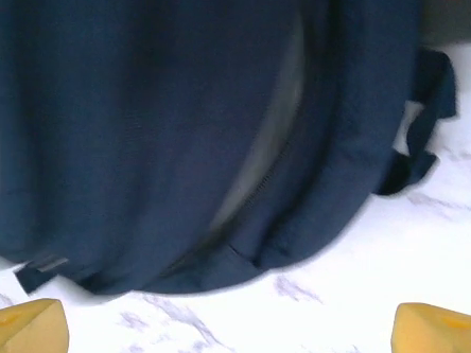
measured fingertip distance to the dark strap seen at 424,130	140 millimeters.
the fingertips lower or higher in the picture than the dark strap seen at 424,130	Lower.
